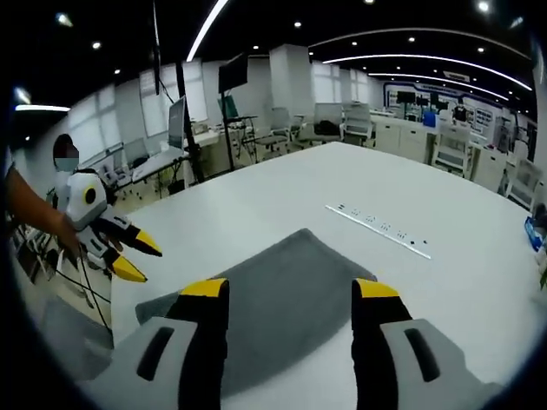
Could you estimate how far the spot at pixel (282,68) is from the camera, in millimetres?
It's about 3464 millimetres away.

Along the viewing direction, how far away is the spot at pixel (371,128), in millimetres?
It's 2229 millimetres away.

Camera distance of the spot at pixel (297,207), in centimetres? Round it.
The depth is 48 centimetres.

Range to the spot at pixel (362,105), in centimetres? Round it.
Approximately 215 centimetres.

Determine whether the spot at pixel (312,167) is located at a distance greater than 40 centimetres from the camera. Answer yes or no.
yes

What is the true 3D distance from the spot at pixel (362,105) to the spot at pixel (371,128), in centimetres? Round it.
roughly 37 centimetres

